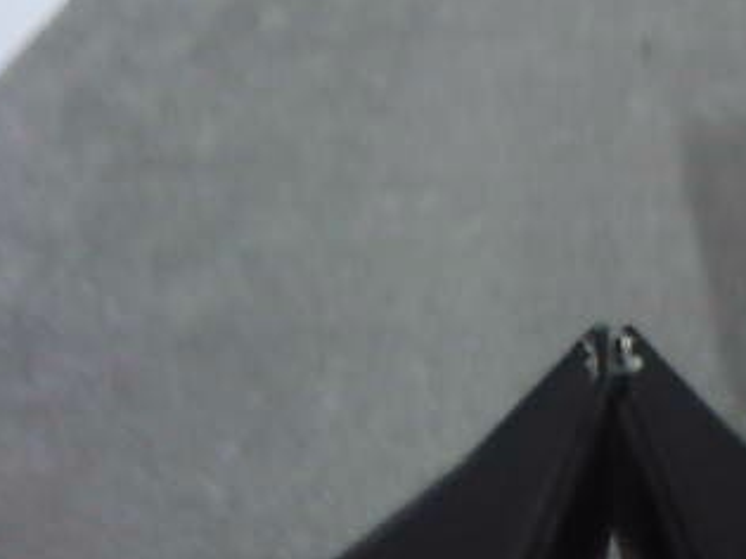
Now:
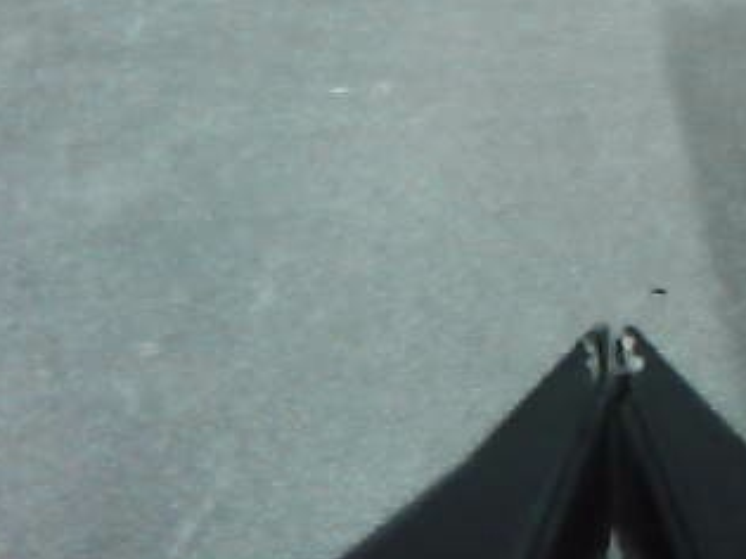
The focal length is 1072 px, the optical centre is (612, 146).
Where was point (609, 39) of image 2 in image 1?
[633, 153]
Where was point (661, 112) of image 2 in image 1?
[681, 227]
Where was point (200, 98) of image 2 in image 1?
[265, 209]
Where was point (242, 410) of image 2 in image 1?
[316, 510]
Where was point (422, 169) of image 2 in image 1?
[467, 281]
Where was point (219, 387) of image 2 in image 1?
[295, 488]
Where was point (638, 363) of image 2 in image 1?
on the gripper
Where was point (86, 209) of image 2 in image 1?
[170, 317]
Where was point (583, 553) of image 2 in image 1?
on the gripper
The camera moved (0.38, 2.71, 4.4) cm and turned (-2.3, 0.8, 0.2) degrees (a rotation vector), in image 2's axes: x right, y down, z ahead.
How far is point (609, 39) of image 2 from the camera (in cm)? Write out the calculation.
In image 1: (633, 153)
Lens distortion: small
Corrected for the turn = (633, 153) rotated by (2.3, -0.8, -0.2) degrees = (618, 110)
Shift in y = 110 - 39 = 71 px
Pixels from centre = 110 - 146 = -36 px
Depth = (focal length * move down - pixels from centre * move ahead) / shift = (1072 * 2.71 - (-36) * 4.4) / 71 = (2905.12 - (-158.4)) / 71 = 3063.52 / 71 = 43.1 cm
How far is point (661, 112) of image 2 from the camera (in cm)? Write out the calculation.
In image 1: (681, 227)
Lens distortion: small
Corrected for the turn = (681, 227) rotated by (2.3, -0.8, -0.2) degrees = (666, 184)
Shift in y = 184 - 112 = 72 px
Pixels from centre = 184 - 146 = 38 px
Depth = (focal length * move down - pixels from centre * move ahead) / shift = (1072 * 2.71 - 38 * 4.4) / 72 = (2905.12 - 167.2) / 72 = 2737.92 / 72 = 38.0 cm
